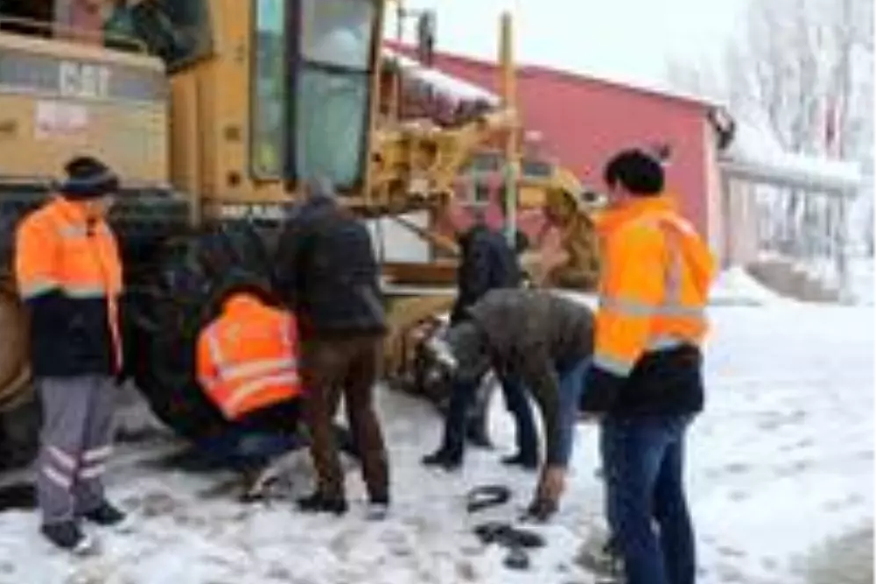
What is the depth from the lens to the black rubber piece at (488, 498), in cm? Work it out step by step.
Opposite edges: (466, 504), (511, 491)
Real size across the line of sight ≈ 24.2 cm
Apparent size = √((511 - 466)² + (504 - 491)²) = 47 px
Focal length ≈ 1590 px
Distance = focal length × real size / apparent size = 1590 × 24.2 / 47 = 818.7 cm
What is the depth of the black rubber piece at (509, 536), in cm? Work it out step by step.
Opposite edges: (474, 529), (545, 542)
Real size across the line of sight ≈ 34.0 cm
Apparent size = √((545 - 474)² + (542 - 529)²) = 72 px
Distance = focal length × real size / apparent size = 1590 × 34.0 / 72 = 750.8 cm
